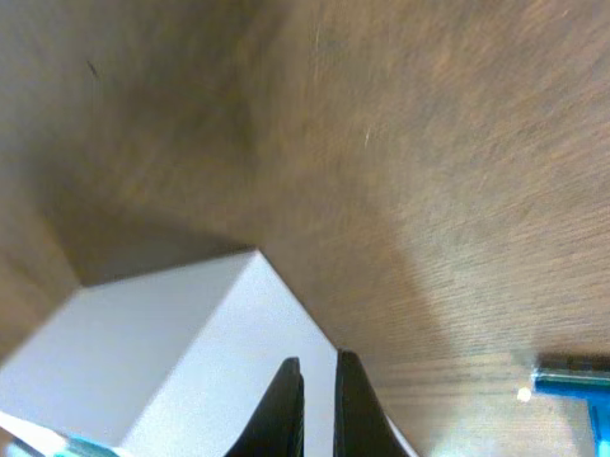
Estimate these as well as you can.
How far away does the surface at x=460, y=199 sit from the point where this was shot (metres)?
0.128 m
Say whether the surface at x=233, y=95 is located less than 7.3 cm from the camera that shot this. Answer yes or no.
no
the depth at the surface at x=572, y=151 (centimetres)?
10.5 cm
